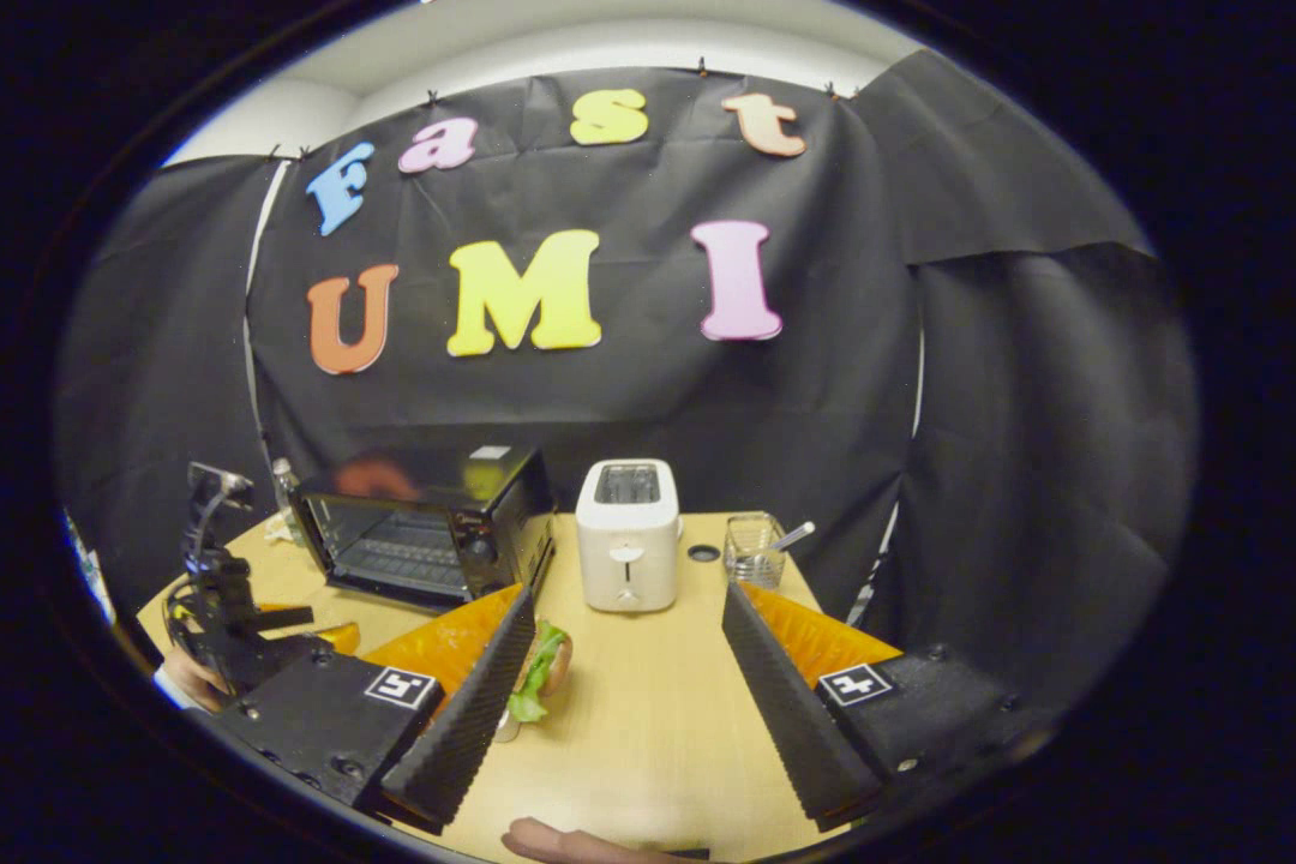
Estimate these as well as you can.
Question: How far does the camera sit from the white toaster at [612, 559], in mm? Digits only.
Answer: 438

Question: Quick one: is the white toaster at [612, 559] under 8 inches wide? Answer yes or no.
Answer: yes

